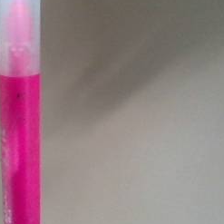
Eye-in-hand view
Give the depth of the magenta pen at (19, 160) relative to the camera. Its depth is about 130mm.
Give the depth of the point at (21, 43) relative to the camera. Its depth is about 122mm.
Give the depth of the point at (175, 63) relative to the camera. Its depth is about 218mm.
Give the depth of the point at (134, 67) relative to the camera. Its depth is about 214mm.
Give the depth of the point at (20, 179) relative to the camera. Its depth is about 131mm.
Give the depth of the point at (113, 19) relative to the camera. Its depth is about 193mm.
